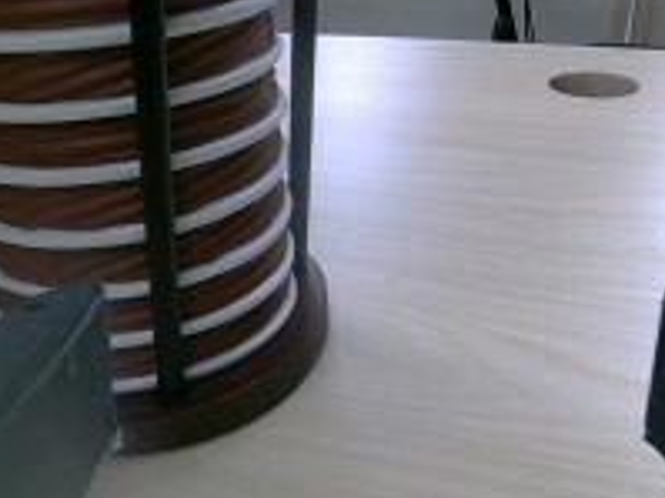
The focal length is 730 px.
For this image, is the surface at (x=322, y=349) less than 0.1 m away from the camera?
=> No.
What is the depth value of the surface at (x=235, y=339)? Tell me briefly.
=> Somewhere near 0.192 m.
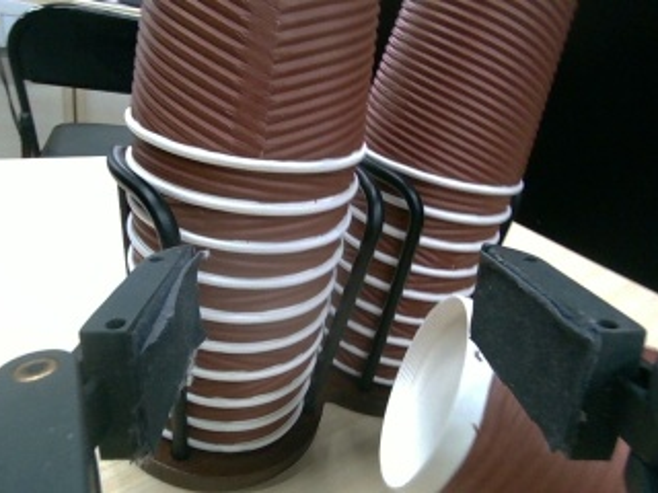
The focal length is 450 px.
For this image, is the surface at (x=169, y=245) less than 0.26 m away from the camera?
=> Yes.
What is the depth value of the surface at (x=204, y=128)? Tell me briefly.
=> Somewhere near 0.127 m.
